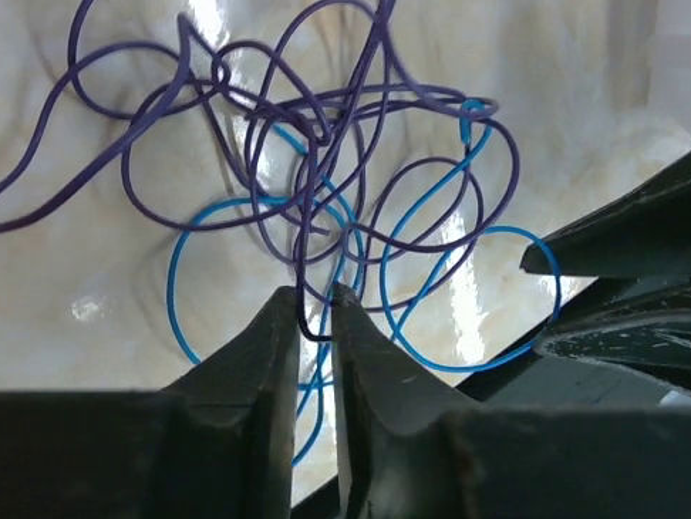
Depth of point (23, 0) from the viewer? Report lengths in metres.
Around 0.116 metres.
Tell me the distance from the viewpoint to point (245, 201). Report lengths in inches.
It's about 6.5 inches away.
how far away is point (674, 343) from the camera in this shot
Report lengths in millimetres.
It's 175 millimetres away.
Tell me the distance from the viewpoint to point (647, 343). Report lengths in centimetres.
It's roughly 17.7 centimetres from the lens.
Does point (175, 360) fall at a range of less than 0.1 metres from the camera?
Nope.
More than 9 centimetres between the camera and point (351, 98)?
Yep.
